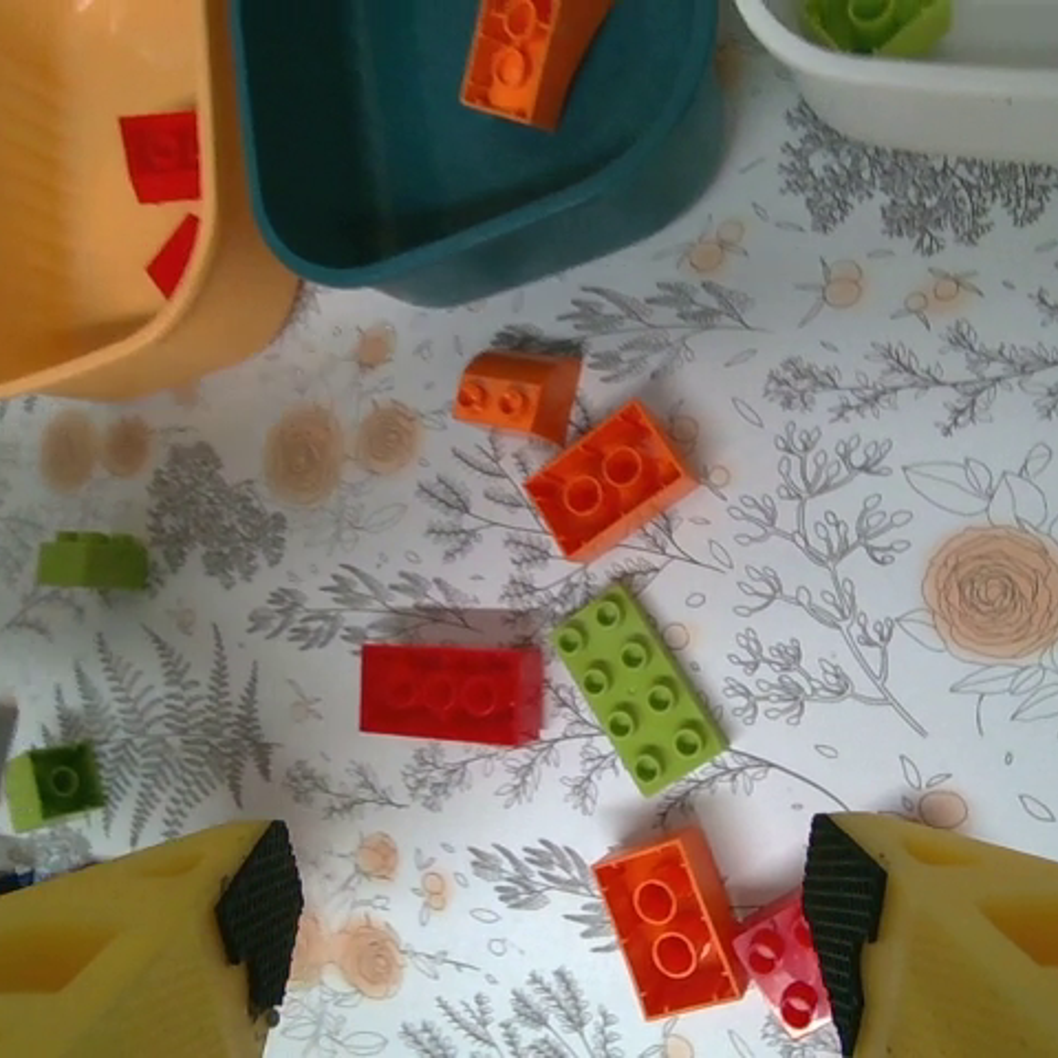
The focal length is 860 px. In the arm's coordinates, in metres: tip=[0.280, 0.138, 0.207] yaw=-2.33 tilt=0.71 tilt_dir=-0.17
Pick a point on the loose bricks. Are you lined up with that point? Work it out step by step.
Loose bricks: pixel (640, 686)
Spot straight below the gripper: (811, 715)
Error right in the image ≈ -0.053 m
Error up in the image ≈ 0.009 m
Image right, in the arm's axes = (cos(yaw), sin(yaw)) = (cos(-2.33), sin(-2.33)) = (-0.688, -0.725)
Image up, in the arm's axes = (-sin(yaw), cos(yaw)) = (0.725, -0.688)
Move = error right × image right + error up × image up = -0.053 × (-0.688, -0.725) + 0.009 × (0.725, -0.688) = (0.043, 0.032) m
New position = tip + move = (0.280, 0.138) + (0.043, 0.032) = (0.323, 0.170) m
Length of the move = √(0.043² + 0.032²) = 0.054 m
Lined up (within 0.02 m)? 0.054 ≥ 0.02, so no
